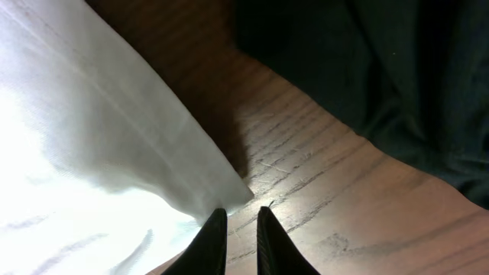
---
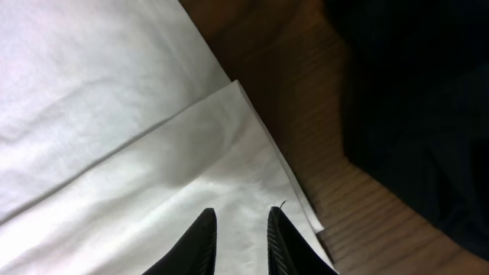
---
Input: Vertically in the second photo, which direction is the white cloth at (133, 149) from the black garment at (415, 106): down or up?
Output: Down
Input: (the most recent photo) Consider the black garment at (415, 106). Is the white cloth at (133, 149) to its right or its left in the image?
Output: Left
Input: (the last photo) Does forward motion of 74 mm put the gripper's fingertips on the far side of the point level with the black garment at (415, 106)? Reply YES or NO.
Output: YES
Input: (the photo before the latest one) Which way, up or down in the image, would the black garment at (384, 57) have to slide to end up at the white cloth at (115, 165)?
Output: Down
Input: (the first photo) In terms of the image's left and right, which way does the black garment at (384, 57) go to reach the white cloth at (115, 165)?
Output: Left
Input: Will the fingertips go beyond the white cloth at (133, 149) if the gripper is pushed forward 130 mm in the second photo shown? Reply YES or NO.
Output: YES
